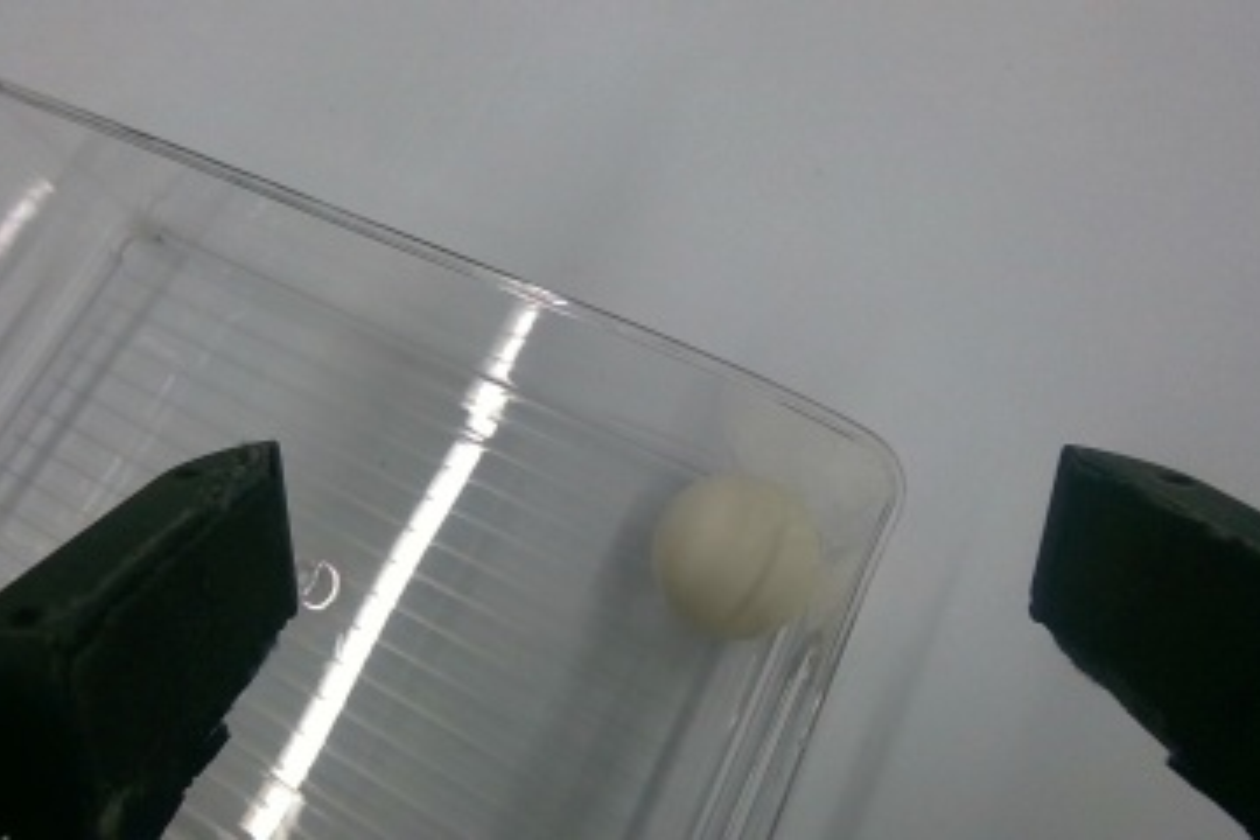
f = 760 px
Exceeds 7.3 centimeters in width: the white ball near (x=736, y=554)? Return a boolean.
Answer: False
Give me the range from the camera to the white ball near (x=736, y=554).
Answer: 6.7 inches.
